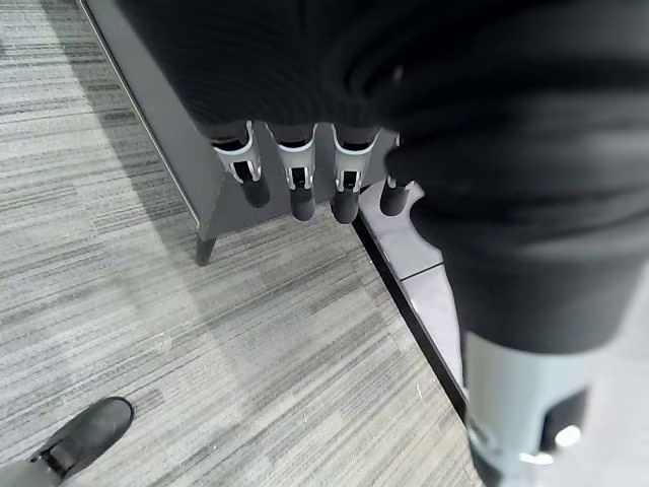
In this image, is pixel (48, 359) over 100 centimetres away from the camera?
Nope
